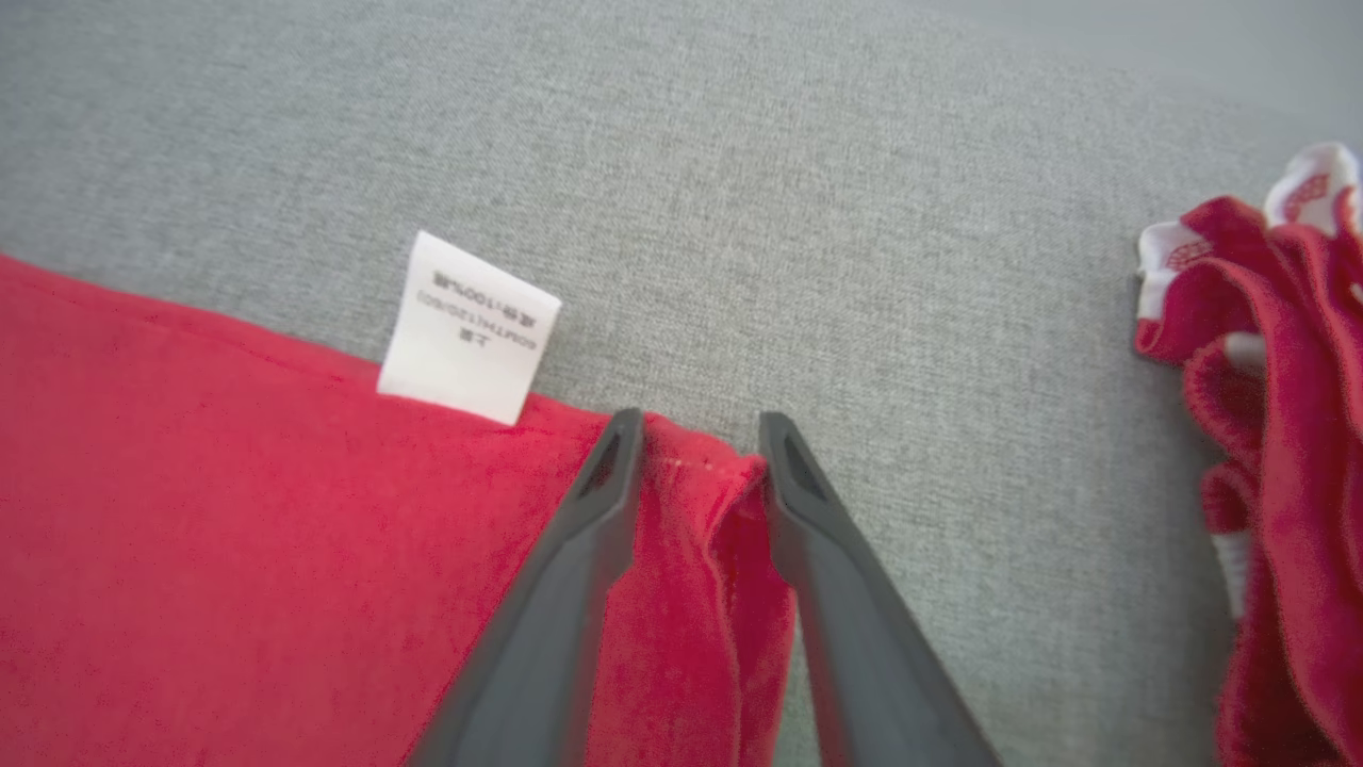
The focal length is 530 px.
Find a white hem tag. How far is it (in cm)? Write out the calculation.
Pixel: (467, 327)
Endpoints: (398, 310), (545, 349)
Size in the image = √((545 − 398)² + (349 − 310)²) = 152 px
Physical size ≈ 2.6 cm
Depth = focal length × physical size ÷ size in the image = 530 × 2.6 ÷ 152 = 9.1 cm
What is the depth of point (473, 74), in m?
0.14
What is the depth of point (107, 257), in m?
0.12
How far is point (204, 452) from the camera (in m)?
0.11
